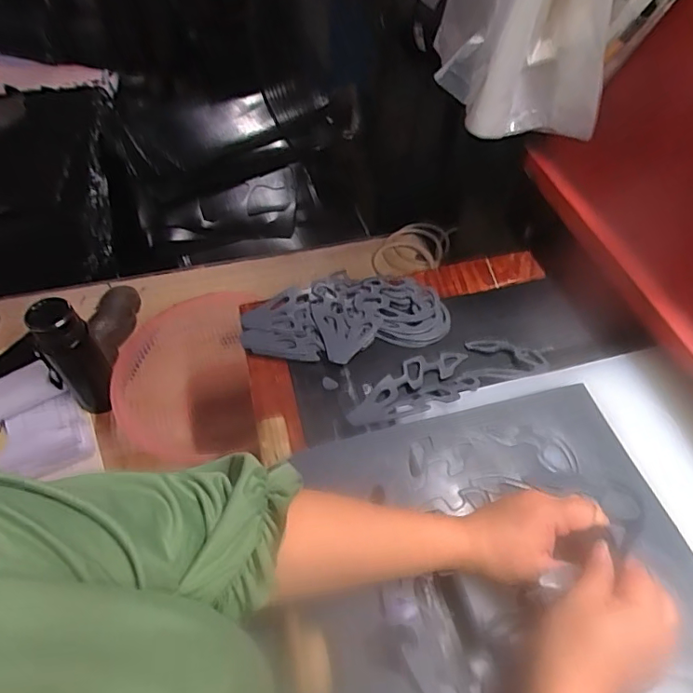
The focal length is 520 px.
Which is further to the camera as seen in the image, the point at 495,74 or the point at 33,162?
the point at 33,162

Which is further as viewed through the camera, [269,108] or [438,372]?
[269,108]

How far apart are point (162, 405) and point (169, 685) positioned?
707mm

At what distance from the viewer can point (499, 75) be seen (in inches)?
20.04

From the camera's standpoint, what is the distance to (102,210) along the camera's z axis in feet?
4.792

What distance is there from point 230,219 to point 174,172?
225 mm

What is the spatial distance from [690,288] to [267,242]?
1.038 m

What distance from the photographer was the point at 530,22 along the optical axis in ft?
1.564

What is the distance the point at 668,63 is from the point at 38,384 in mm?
1004

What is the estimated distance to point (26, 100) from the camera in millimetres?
1728

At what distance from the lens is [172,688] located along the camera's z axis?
9.95 inches

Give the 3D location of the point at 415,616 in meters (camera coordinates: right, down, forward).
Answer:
(0.057, 0.221, 0.427)

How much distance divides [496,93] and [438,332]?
0.277 meters

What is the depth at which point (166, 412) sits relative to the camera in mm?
915

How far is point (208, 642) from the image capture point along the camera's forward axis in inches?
11.59

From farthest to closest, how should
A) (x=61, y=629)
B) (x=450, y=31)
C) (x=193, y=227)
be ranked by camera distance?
(x=193, y=227), (x=450, y=31), (x=61, y=629)

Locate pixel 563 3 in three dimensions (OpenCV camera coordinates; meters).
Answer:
(0.207, -0.327, 0.495)

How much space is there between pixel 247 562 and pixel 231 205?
4.076 feet

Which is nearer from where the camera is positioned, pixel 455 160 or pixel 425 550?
pixel 425 550

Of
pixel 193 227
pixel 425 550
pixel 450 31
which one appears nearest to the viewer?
pixel 425 550

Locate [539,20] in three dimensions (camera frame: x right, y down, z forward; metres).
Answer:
(0.181, -0.304, 0.486)

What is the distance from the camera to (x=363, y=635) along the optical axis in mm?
419

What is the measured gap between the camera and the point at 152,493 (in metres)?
0.335
